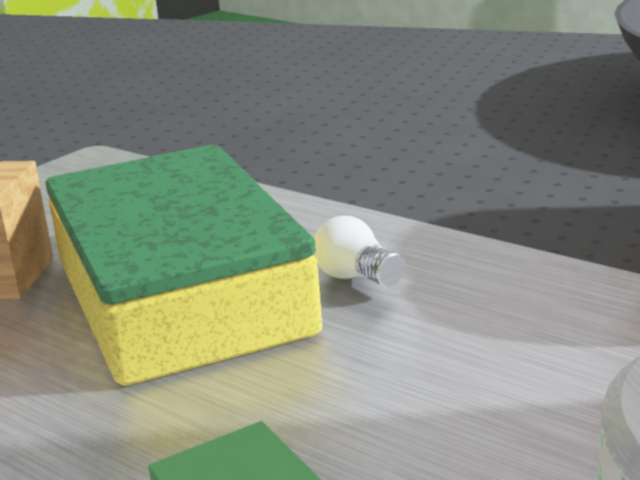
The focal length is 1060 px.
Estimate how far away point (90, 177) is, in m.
0.381
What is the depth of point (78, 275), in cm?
34.5
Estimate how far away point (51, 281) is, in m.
0.383
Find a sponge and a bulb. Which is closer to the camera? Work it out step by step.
Sponge: at (182, 262), depth ~ 31.0 cm
Bulb: at (355, 252), depth ~ 35.2 cm
Depths: 31.0 < 35.2
Closer to the camera: sponge
